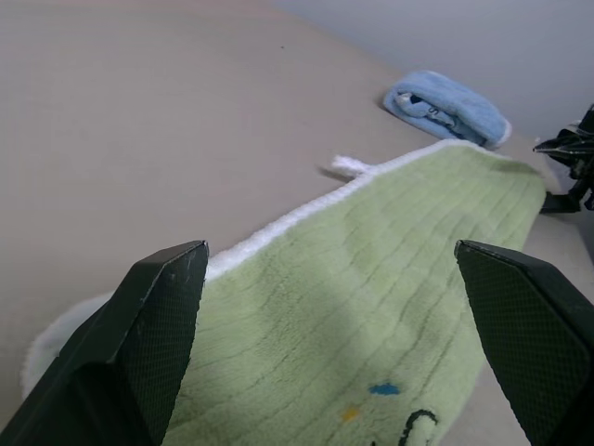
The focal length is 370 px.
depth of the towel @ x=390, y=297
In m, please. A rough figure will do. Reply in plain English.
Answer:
The camera sees the towel @ x=390, y=297 at a depth of 0.19m.
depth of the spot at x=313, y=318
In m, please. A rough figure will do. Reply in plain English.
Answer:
The camera sees the spot at x=313, y=318 at a depth of 0.16m.
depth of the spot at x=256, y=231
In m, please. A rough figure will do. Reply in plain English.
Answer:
The camera sees the spot at x=256, y=231 at a depth of 0.20m.
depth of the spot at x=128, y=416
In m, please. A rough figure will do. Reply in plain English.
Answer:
The camera sees the spot at x=128, y=416 at a depth of 0.06m.
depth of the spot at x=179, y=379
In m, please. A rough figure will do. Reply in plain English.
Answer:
The camera sees the spot at x=179, y=379 at a depth of 0.08m.
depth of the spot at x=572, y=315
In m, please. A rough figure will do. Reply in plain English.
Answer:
The camera sees the spot at x=572, y=315 at a depth of 0.06m.
